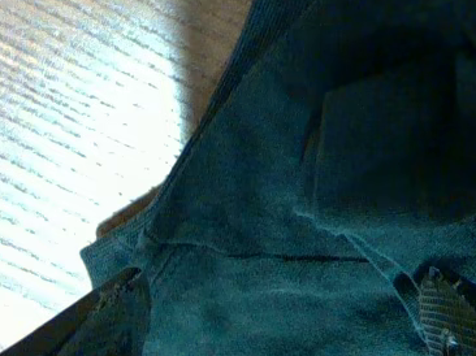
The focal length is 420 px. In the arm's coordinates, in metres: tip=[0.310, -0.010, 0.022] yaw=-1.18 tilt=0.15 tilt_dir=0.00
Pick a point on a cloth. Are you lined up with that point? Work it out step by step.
Cloth: pixel (449, 125)
Spot straight below the gripper: (277, 232)
Error right in the picture ≈ 0.038 m
Error up in the picture ≈ 0.035 m
Picture right, in the arm's axes = (cos(yaw), sin(yaw)) = (cos(-1.18), sin(-1.18)) = (0.381, -0.925)
Picture up, in the arm's axes = (-sin(yaw), cos(yaw)) = (0.925, 0.381)
Move = error right × picture right + error up × picture up = 0.038 × (0.381, -0.925) + 0.035 × (0.925, 0.381) = (0.047, -0.022) m
Goal = tip + move = (0.310, -0.010) + (0.047, -0.022) = (0.357, -0.032) m
Length of the move = √(0.047² + (-0.022)²) = 0.052 m
Lined up (within 0.02 m)? 0.052 ≥ 0.02, so no
